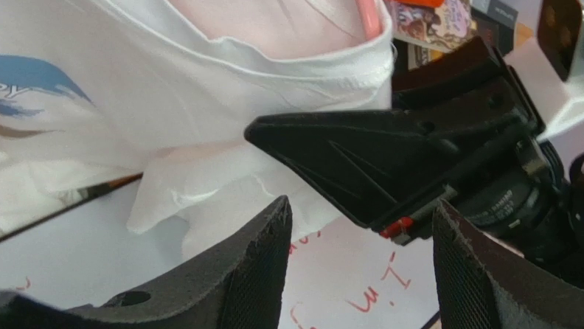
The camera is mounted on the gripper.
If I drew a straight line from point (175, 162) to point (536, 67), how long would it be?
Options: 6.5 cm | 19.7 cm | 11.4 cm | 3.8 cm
19.7 cm

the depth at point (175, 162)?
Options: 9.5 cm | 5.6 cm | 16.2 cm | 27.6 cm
27.6 cm

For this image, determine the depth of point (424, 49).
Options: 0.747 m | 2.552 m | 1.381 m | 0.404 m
0.747 m

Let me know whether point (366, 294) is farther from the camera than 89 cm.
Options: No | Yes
No

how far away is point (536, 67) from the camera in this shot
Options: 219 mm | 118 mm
219 mm

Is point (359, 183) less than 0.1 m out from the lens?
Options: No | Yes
No

